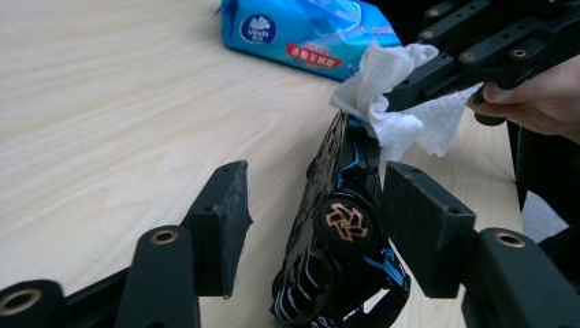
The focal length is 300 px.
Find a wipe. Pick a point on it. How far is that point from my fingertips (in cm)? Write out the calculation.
Where the fingertips would meet: pixel (315, 183), depth: about 11.4 cm
Wipe: pixel (311, 34), depth: about 29.9 cm
Ahead = object depth - fingertip depth = 29.9 - 11.4 = 18.5 cm
Right of the fingertips: about 1.2 cm
Down from the fingertips: about -13.8 cm
Straight-line distance = sqrt(ahead^2 + right^2 + down^2) = sqrt(18.5^2 + 1.2^2 + (-13.8)^2) = 23.1 cm
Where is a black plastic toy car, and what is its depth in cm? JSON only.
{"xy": [341, 265], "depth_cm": 8.4}
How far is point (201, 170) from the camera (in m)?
0.19
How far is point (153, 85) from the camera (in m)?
0.23
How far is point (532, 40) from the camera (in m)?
0.15
